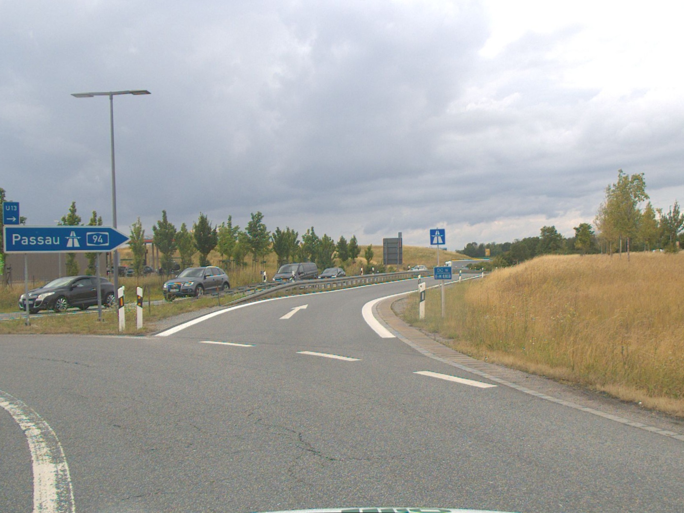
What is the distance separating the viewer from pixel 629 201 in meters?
49.1

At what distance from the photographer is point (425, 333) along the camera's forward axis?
48.6 ft

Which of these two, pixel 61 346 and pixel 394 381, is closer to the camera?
pixel 394 381

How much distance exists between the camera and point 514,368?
32.0 ft

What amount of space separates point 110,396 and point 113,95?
55.3 ft

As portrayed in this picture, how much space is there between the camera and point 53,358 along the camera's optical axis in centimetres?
1186

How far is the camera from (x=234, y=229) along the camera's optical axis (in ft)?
262

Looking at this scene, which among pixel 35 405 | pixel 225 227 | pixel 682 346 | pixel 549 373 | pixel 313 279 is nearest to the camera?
pixel 35 405

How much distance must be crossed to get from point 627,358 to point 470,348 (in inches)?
156

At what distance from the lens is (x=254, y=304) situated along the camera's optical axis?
26.6m

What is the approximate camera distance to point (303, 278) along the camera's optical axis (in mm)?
44911

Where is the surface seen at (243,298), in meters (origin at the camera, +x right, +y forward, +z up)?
(-4.17, 29.45, -1.69)

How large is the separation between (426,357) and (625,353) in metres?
3.20

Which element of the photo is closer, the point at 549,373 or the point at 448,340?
the point at 549,373

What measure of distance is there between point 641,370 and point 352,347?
17.8 feet

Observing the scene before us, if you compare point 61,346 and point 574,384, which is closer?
point 574,384

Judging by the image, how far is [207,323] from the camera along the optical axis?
1865 centimetres

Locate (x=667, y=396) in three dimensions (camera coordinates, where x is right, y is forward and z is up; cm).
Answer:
(334, 701, -137)

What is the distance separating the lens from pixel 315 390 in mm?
8299

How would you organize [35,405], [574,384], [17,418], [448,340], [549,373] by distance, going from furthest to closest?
[448,340] > [549,373] > [574,384] > [35,405] > [17,418]

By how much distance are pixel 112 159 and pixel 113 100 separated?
189 centimetres

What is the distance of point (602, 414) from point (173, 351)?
26.3ft

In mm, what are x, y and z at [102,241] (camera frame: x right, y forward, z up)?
(-7231, 21091, 433)
